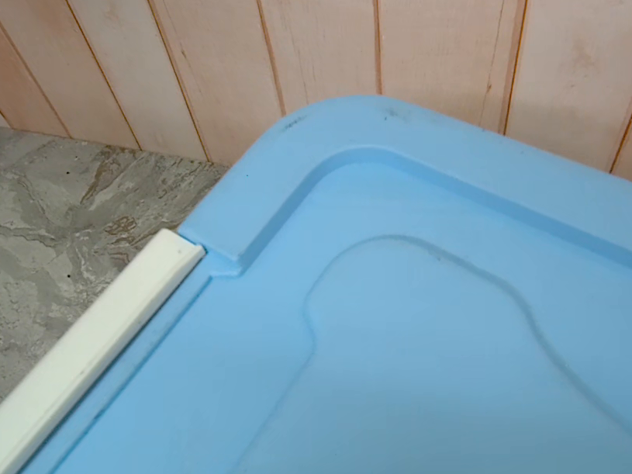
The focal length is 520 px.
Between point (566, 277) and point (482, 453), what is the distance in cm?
4.7

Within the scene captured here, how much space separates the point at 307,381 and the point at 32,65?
40.5 centimetres

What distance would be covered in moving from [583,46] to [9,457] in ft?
0.938

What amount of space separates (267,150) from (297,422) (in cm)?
7.7

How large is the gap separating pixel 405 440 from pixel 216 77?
31.0cm

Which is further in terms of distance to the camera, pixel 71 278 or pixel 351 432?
pixel 71 278

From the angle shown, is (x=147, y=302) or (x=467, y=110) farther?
(x=467, y=110)

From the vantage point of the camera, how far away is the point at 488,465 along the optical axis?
10.1 centimetres

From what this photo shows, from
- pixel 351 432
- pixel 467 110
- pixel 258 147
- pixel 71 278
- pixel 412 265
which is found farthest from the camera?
pixel 71 278

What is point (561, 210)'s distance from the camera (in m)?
0.129

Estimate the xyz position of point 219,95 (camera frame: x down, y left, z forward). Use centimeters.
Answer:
(-8.9, 6.6, 38.3)

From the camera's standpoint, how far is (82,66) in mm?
413

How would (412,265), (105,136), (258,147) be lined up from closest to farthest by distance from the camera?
(412,265), (258,147), (105,136)

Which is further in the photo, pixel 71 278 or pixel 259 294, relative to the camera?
pixel 71 278

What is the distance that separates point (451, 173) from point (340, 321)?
4.9 cm

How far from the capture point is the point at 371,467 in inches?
4.17

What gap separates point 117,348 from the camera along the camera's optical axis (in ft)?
0.437

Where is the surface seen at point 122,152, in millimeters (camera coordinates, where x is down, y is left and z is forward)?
(-62, 161, 460)

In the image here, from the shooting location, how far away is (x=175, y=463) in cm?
11.5

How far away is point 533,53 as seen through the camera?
278 millimetres

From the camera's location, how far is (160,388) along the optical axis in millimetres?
127

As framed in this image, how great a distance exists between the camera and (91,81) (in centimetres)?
42.1

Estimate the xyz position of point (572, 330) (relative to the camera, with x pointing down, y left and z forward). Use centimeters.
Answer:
(2.0, -5.9, 11.5)
